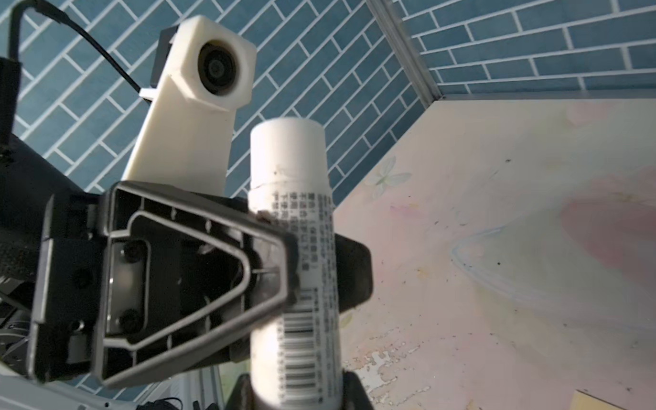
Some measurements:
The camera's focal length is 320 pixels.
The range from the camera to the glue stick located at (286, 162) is 9 centimetres.
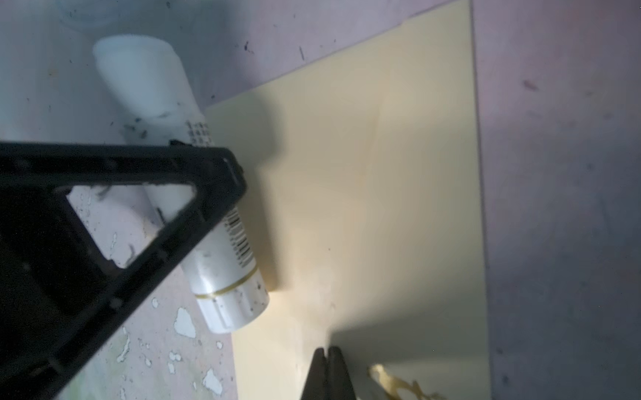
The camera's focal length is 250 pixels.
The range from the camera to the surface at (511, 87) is 6 centimetres.
